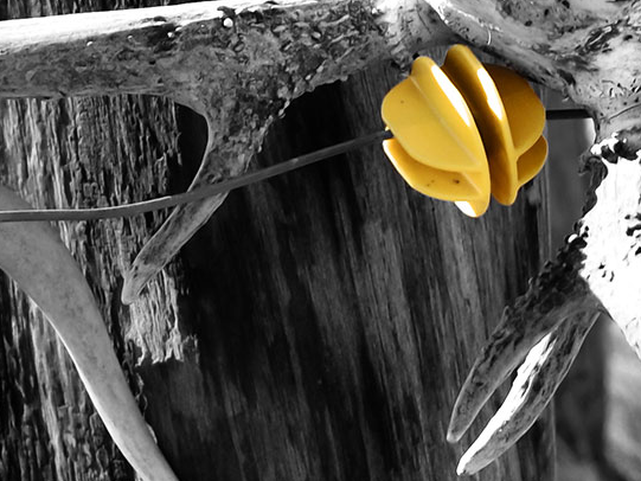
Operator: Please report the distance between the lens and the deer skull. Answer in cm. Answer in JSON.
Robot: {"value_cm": 102.2}
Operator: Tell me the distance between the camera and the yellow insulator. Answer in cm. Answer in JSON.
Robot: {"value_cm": 103.3}
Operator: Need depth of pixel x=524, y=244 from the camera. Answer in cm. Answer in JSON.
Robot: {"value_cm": 121.1}
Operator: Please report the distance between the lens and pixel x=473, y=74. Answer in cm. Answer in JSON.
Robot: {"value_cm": 105.1}
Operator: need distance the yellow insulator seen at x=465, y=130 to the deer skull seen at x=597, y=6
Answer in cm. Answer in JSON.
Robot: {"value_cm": 6.4}
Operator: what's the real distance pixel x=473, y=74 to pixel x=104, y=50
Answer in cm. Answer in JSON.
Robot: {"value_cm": 13.3}
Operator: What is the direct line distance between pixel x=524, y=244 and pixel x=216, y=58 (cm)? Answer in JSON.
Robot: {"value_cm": 20.2}
